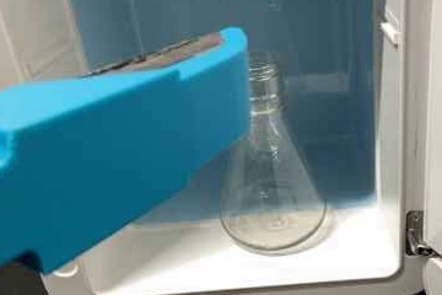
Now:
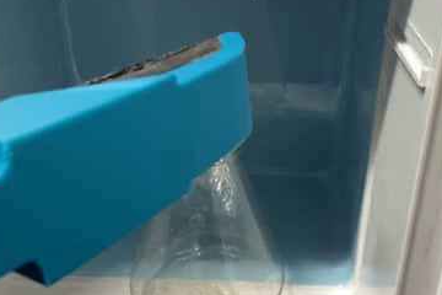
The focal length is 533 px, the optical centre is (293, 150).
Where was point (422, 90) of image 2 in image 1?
[396, 46]
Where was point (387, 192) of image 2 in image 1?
[388, 122]
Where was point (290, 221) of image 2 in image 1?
[327, 172]
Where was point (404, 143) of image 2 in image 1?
[392, 83]
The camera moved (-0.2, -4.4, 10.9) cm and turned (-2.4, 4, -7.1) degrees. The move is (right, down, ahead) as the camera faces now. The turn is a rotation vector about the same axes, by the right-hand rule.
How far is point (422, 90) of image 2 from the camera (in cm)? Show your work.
Match in image 1: (396, 46)
Lens distortion: small
Corrected for the turn = (396, 46) rotated by (2.4, -4, 7.1) degrees = (372, 35)
Shift in y = 35 - 90 = -55 px
Pixels from centre = 35 - 150 = -115 px
Depth = (focal length · move down - pixels from centre · move ahead) / shift = (533 · (-4.4) - (-115) · 10.9) / (-55) = (-2345.2 - (-1253.5)) / (-55) = -1091.7 / (-55) = 19.8 cm
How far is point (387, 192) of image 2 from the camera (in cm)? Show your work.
Match in image 1: (388, 122)
Lens distortion: small
Corrected for the turn = (388, 122) rotated by (2.4, -4, 7.1) degrees = (354, 110)
Shift in y = 110 - 192 = -82 px
Pixels from centre = 110 - 150 = -40 px
Depth = (focal length · move down - pixels from centre · move ahead) / shift = (533 · (-4.4) - (-40) · 10.9) / (-82) = (-2345.2 - (-436)) / (-82) = -1909.2 / (-82) = 23.3 cm
